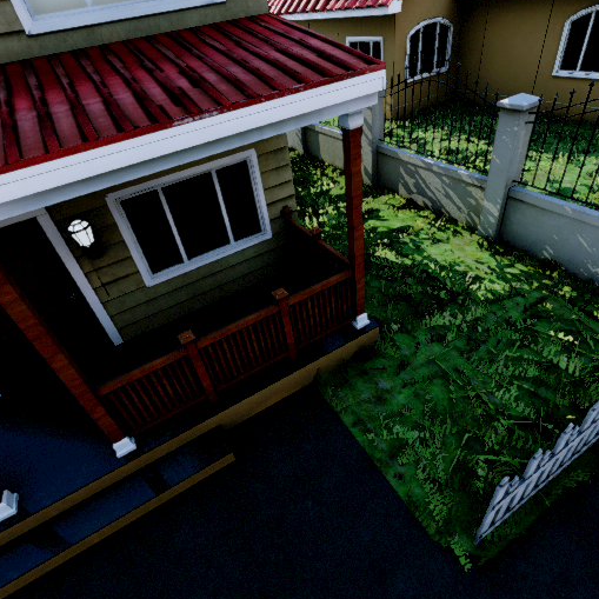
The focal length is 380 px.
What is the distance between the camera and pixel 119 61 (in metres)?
3.30

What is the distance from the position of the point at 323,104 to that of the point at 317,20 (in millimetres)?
14520

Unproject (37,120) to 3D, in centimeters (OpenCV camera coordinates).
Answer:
(-188, -129, 262)

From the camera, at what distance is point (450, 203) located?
7.50 metres

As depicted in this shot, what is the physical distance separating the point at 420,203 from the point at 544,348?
13.9 feet

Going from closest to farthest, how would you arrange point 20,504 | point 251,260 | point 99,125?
point 99,125, point 20,504, point 251,260

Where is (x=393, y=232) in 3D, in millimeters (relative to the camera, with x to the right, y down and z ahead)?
(1883, -1360, 7546)

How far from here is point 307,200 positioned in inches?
356

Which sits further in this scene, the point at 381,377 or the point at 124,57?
the point at 381,377

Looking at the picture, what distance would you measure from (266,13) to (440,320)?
4.55m

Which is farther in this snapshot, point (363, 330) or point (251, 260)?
point (251, 260)

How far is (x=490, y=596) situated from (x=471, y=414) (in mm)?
1687

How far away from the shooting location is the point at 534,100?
5.43m

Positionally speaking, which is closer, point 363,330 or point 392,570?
point 392,570

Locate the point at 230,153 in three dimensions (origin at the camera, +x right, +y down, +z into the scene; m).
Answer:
(-0.92, -1.93, 4.88)

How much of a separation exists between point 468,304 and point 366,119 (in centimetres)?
498

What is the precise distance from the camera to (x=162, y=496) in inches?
158

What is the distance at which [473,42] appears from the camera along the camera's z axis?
488 inches

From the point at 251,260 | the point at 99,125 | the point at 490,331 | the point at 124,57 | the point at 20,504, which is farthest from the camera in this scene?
the point at 251,260

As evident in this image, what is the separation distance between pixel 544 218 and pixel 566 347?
2.18 metres

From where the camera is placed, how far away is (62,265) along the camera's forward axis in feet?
15.1

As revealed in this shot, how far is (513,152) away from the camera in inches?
230

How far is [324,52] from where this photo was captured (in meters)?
3.32
